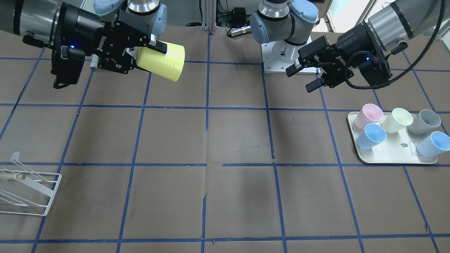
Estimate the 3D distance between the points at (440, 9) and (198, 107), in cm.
74.3
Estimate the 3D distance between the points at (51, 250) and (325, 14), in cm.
252.5
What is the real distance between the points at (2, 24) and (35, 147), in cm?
63.4
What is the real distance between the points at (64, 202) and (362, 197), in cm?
97.0
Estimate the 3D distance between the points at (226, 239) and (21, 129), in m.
0.82
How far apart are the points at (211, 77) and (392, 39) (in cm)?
70.7
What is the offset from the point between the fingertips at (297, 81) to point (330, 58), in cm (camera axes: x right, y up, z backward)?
4.7, 3.3, 7.3
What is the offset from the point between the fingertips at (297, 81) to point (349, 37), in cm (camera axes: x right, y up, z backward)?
7.1, 6.5, 10.1
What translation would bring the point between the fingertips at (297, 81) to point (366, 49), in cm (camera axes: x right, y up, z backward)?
9.4, 3.7, 11.4
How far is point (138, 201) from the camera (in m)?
0.78
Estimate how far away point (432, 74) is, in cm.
111.5
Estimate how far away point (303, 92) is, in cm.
103.3
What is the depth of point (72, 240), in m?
0.72
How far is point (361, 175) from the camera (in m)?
0.86
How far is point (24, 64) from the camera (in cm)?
103.6
